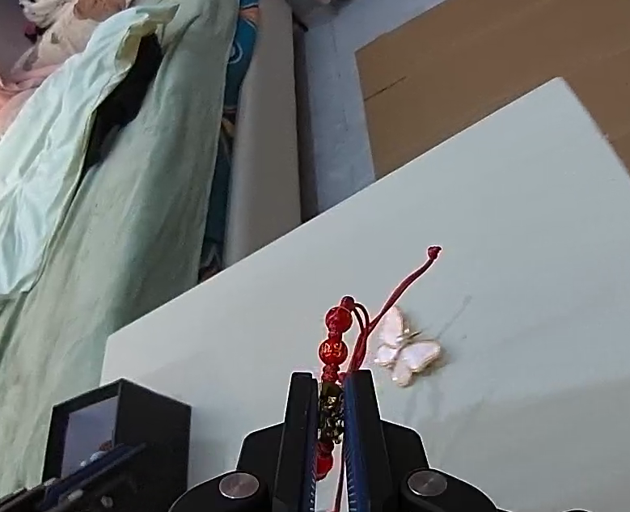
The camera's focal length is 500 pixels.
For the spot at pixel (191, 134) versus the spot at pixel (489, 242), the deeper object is the spot at pixel (191, 134).
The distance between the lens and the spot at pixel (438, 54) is 107.4 cm.
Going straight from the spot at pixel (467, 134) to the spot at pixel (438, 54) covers 90.7 cm.
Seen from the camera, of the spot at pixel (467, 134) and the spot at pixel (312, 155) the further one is the spot at pixel (312, 155).
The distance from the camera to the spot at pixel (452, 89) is 98.8 cm.
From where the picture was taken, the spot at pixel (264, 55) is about 113.4 cm away.
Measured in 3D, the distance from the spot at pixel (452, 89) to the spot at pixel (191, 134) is 56.6 cm.
